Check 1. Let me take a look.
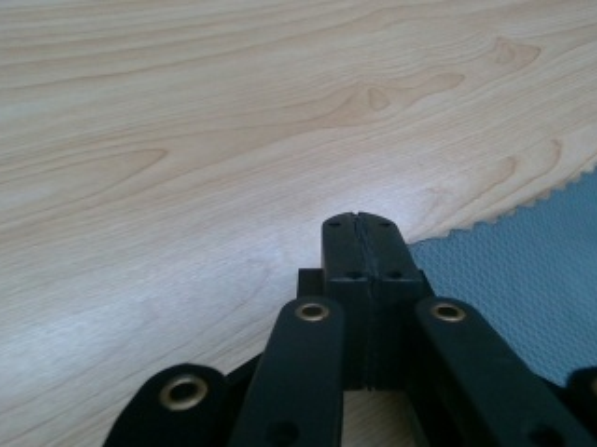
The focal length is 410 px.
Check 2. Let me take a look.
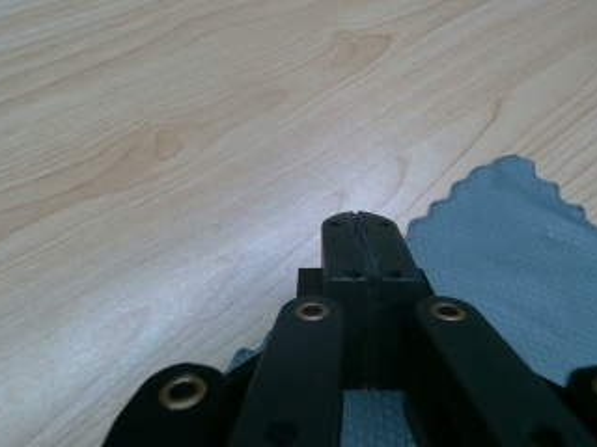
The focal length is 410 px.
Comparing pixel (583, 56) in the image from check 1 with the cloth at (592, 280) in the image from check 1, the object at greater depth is pixel (583, 56) in the image from check 1.
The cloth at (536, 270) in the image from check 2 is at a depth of fifteen centimetres.
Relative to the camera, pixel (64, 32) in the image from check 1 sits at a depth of twenty centimetres.
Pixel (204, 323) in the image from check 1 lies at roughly fourteen centimetres from the camera.
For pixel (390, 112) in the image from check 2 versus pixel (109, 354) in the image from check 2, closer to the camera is pixel (109, 354) in the image from check 2.
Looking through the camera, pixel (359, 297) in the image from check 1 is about eight centimetres away.
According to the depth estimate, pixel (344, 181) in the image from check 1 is eighteen centimetres from the camera.
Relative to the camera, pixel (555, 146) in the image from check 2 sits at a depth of eighteen centimetres.
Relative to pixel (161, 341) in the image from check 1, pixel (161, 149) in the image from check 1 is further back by four centimetres.
